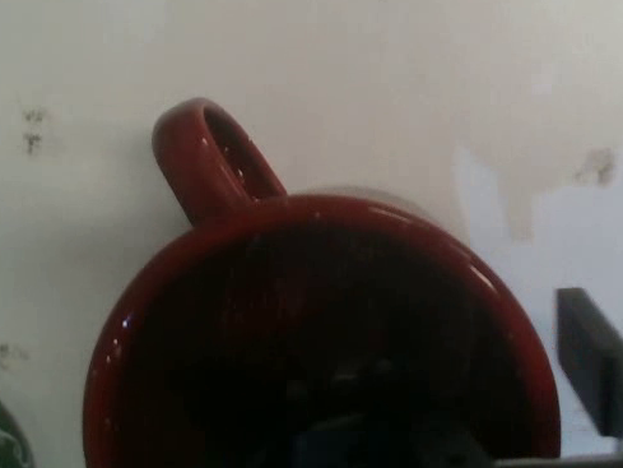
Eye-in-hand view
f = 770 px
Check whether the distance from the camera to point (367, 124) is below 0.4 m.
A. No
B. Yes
B.
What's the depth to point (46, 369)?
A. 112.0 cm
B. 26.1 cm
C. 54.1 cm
B.
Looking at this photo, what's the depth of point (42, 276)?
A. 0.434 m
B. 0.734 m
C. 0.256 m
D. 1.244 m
C.
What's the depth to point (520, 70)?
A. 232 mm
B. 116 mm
A.
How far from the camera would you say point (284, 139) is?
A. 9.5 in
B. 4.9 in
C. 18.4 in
A.
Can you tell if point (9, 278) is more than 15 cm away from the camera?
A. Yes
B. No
A.
